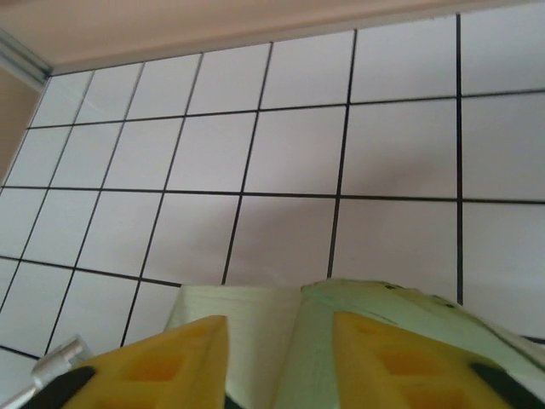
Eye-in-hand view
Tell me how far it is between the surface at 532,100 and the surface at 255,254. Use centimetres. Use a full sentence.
The surface at 255,254 lies at a distance from the surface at 532,100 of about 27.3cm.
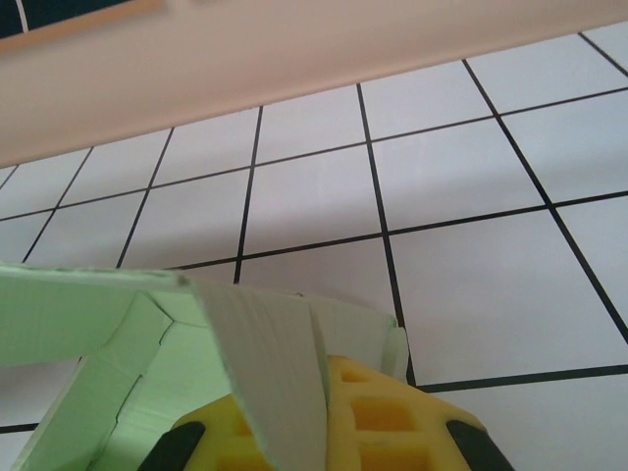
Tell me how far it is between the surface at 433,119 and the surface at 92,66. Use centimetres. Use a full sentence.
The surface at 92,66 lies at a distance from the surface at 433,119 of about 34.9cm.
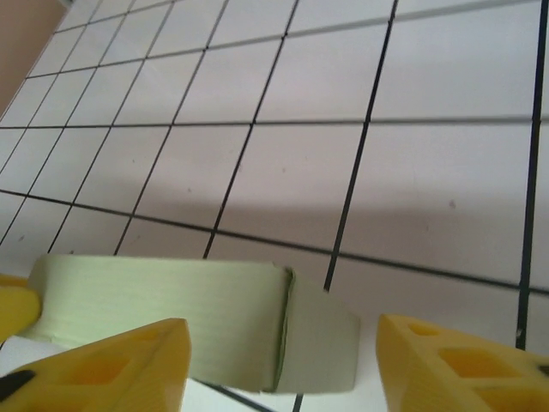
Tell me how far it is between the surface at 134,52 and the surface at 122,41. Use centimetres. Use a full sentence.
The surface at 122,41 lies at a distance from the surface at 134,52 of about 5.0cm.
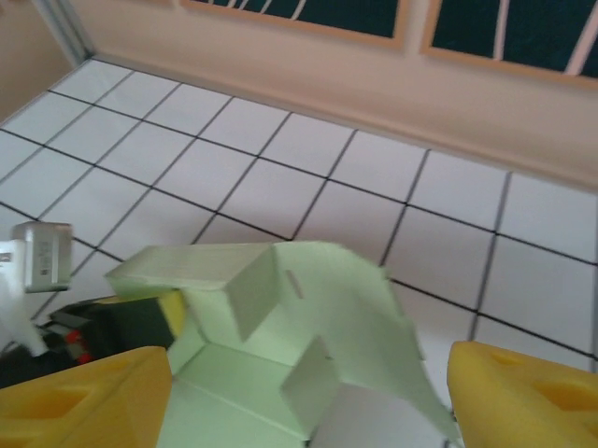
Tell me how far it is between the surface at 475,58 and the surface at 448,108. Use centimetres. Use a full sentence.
The surface at 448,108 lies at a distance from the surface at 475,58 of about 6.8cm.
